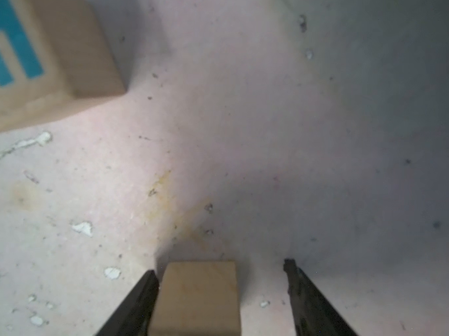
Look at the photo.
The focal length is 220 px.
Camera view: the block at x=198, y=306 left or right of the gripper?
Left
